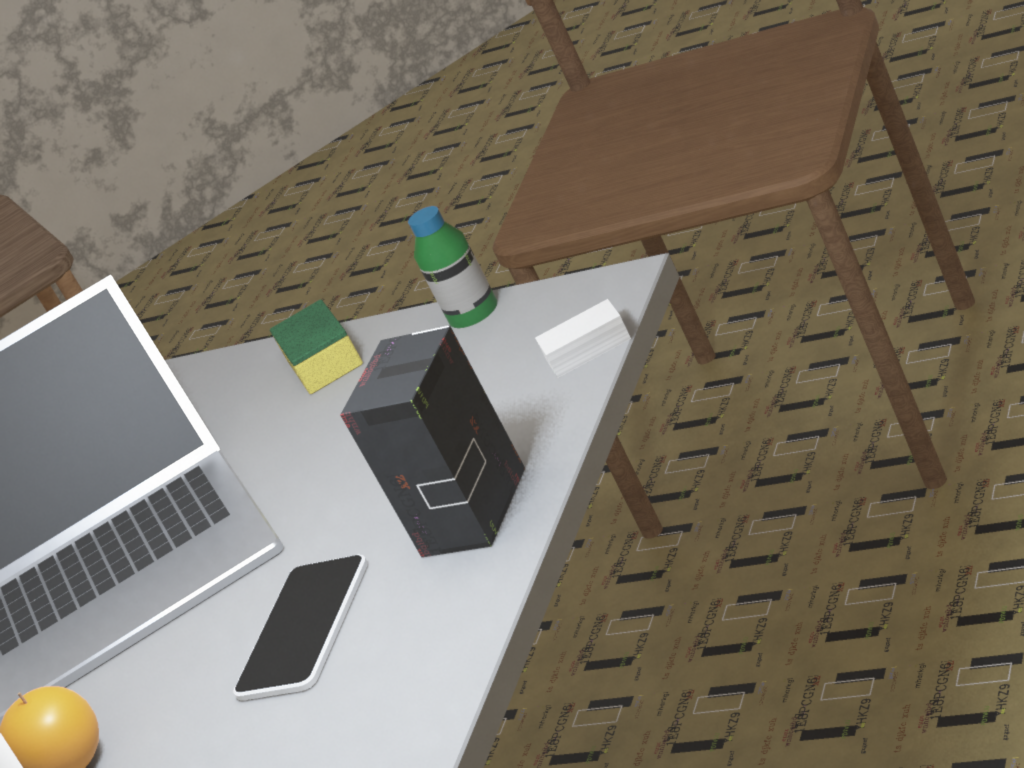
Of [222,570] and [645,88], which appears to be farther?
[645,88]

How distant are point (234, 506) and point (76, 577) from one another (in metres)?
0.154

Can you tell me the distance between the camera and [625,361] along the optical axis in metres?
1.888

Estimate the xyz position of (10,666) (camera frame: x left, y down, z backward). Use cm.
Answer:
(42.1, 23.7, -187.5)

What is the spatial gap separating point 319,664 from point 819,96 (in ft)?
3.956

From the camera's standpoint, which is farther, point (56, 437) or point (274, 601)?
point (56, 437)

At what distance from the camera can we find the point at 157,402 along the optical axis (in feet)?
6.684

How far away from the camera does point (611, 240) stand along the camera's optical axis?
2.604 meters

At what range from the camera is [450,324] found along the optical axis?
2062 mm

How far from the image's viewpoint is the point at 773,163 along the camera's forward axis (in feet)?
8.367

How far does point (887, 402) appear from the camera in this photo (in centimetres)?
290.2

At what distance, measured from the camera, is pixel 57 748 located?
168.4 centimetres

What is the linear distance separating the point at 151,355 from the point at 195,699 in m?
0.417

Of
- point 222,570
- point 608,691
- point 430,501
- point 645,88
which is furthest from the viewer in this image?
point 645,88

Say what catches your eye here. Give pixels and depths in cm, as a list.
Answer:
- sponge (316, 346): 205.5 cm
- bottle (451, 269): 201.9 cm

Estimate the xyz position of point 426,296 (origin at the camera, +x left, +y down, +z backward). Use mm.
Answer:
(142, -145, -3707)

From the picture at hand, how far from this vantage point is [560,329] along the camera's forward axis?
192.0 cm

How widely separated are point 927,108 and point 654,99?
0.831 m
